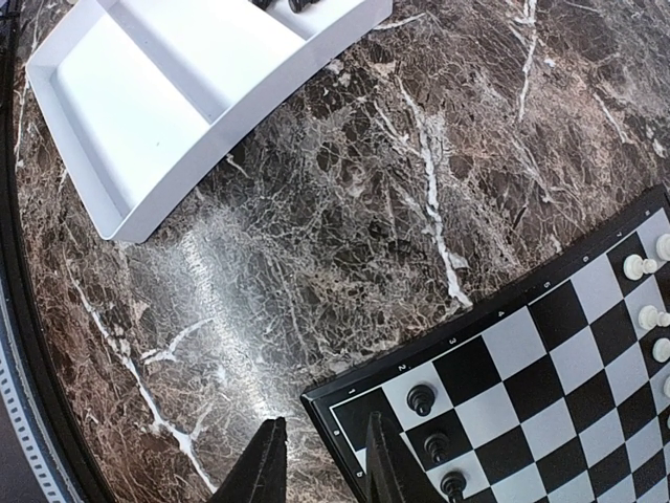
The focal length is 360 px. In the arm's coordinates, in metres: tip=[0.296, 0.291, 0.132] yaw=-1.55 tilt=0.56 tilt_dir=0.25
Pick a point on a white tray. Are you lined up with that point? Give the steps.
White tray: pixel (150, 88)
Where the gripper would land: (355, 357)
Gap right in the picture ≈ -0.163 m
Gap up in the picture ≈ 0.202 m
Picture right, in the arm's axes = (cos(yaw), sin(yaw)) = (cos(-1.55), sin(-1.55)) = (0.021, -1.000)
Picture up, in the arm's axes = (-sin(yaw), cos(yaw)) = (1.000, 0.021)
Move = gap right × picture right + gap up × picture up = -0.163 × (0.021, -1.000) + 0.202 × (1.000, 0.021) = (0.199, 0.167) m
Goal = tip + move = (0.296, 0.291) + (0.199, 0.167) = (0.495, 0.458) m
Length of the move = √(0.199² + 0.167²) = 0.260 m
Lined up (within 0.02 m)? 0.260 ≥ 0.02, so no
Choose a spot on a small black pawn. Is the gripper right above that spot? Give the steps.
Small black pawn: pixel (420, 397)
Where the gripper would land: (355, 357)
Gap right in the picture ≈ 0.038 m
Gap up in the picture ≈ -0.019 m
Picture right, in the arm's axes = (cos(yaw), sin(yaw)) = (cos(-1.55), sin(-1.55)) = (0.021, -1.000)
Picture up, in the arm's axes = (-sin(yaw), cos(yaw)) = (1.000, 0.021)
Move = gap right × picture right + gap up × picture up = 0.038 × (0.021, -1.000) + (-0.019) × (1.000, 0.021) = (-0.018, -0.038) m
Goal = tip + move = (0.296, 0.291) + (-0.018, -0.038) = (0.278, 0.253) m
Length of the move = √((-0.018)² + (-0.038)²) = 0.042 m
Lined up (within 0.02 m)? 0.042 ≥ 0.02, so no
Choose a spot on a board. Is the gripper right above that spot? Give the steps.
Board: pixel (545, 377)
Where the gripper would land: (355, 357)
Gap right in the picture ≈ 0.115 m
Gap up in the picture ≈ -0.013 m
Picture right, in the arm's axes = (cos(yaw), sin(yaw)) = (cos(-1.55), sin(-1.55)) = (0.021, -1.000)
Picture up, in the arm's axes = (-sin(yaw), cos(yaw)) = (1.000, 0.021)
Move = gap right × picture right + gap up × picture up = 0.115 × (0.021, -1.000) + (-0.013) × (1.000, 0.021) = (-0.011, -0.115) m
Goal = tip + move = (0.296, 0.291) + (-0.011, -0.115) = (0.285, 0.176) m
Length of the move = √((-0.011)² + (-0.115)²) = 0.116 m
Lined up (within 0.02 m)? 0.116 ≥ 0.02, so no
